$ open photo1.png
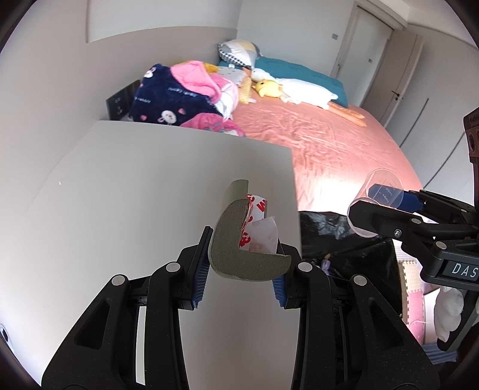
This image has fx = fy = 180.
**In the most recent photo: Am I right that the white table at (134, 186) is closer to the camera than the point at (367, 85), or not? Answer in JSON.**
{"estimate": true}

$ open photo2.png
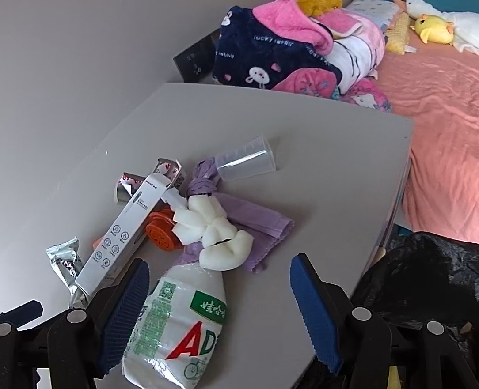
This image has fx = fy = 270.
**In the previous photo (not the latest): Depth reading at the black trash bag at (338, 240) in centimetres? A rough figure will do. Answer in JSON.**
{"estimate_cm": 40}

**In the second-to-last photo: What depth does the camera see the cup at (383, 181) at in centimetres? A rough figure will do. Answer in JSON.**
{"estimate_cm": 12}

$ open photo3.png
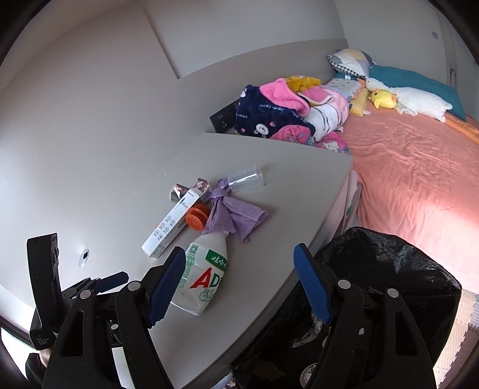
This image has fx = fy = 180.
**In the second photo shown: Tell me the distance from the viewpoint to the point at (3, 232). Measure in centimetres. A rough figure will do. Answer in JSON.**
{"estimate_cm": 35}

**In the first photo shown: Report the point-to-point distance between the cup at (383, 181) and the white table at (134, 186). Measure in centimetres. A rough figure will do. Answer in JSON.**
{"estimate_cm": 31}

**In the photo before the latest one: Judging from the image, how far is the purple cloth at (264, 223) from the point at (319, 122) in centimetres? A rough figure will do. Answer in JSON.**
{"estimate_cm": 17}

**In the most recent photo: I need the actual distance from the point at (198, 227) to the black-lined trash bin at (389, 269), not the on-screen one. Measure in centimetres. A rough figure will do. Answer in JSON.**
{"estimate_cm": 37}

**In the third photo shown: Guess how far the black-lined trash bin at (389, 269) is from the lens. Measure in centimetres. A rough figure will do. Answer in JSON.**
{"estimate_cm": 25}

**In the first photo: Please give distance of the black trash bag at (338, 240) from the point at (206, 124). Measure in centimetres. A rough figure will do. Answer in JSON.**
{"estimate_cm": 43}

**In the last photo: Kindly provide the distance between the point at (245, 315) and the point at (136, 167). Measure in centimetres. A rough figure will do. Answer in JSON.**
{"estimate_cm": 49}

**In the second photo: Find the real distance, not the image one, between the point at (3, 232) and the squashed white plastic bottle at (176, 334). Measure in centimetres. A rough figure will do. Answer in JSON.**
{"estimate_cm": 43}

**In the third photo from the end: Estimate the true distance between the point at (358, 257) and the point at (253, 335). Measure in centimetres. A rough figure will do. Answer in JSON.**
{"estimate_cm": 42}

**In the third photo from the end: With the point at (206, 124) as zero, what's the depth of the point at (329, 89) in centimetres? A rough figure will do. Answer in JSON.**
{"estimate_cm": 98}

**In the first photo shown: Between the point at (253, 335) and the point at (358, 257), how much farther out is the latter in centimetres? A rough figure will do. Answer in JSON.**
{"estimate_cm": 27}

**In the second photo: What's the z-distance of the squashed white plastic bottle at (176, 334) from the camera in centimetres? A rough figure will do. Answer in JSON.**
{"estimate_cm": 17}

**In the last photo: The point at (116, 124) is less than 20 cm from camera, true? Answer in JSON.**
{"estimate": false}

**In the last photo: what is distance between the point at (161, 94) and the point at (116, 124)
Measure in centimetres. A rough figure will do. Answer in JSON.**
{"estimate_cm": 16}

